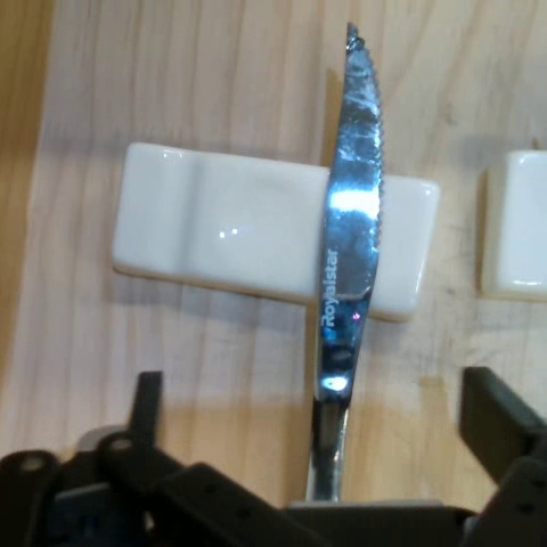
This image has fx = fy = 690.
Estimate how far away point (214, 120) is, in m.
0.253
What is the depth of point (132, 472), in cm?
12.0
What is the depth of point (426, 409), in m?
0.225
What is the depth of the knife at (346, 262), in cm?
20.6
